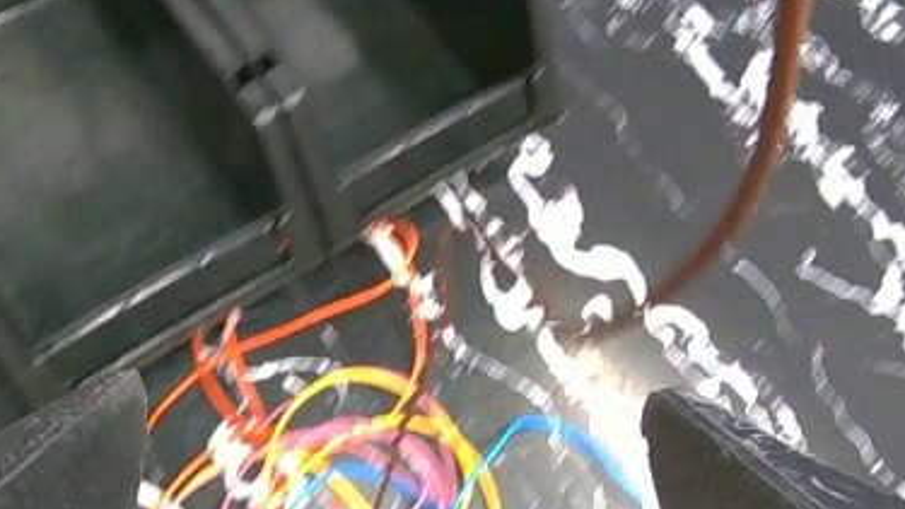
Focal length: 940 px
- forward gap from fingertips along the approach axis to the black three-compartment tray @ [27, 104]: 9 inches.
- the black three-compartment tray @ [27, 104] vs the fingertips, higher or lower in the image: Higher.
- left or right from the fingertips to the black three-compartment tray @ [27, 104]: Left.
